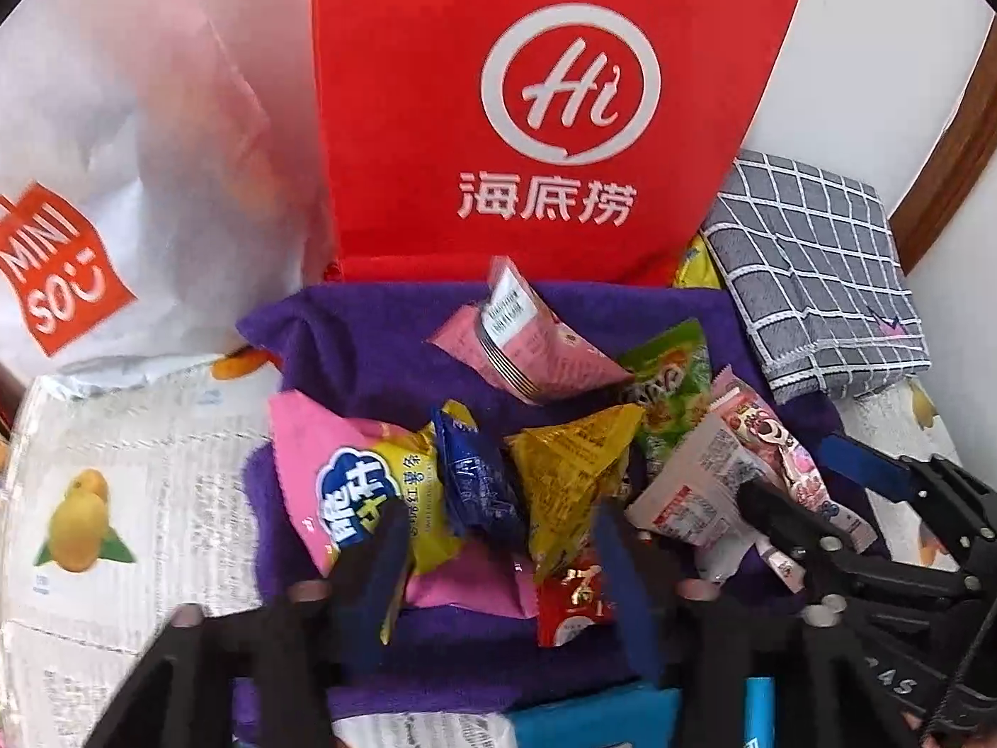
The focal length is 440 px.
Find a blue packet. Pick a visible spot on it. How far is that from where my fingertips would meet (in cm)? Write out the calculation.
Where the fingertips would meet: pixel (502, 509), depth ≈ 13.1 cm
Blue packet: pixel (481, 503), depth ≈ 15.2 cm
Ahead = object depth − fingertip depth = 15.2 − 13.1 = 2.1 cm
Right of the fingertips ≈ -0.7 cm
Down from the fingertips ≈ 0.3 cm
Straight-line distance = √(ahead² + right² + down²) = √(2.1² + (-0.7)² + 0.3²) = 2.2 cm
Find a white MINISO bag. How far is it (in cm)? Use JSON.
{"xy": [162, 253], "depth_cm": 14.4}
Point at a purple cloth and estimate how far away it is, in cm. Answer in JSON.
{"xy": [351, 346], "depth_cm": 23.1}
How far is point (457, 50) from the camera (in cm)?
13.4
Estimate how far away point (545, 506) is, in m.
0.159
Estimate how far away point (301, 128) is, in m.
0.231
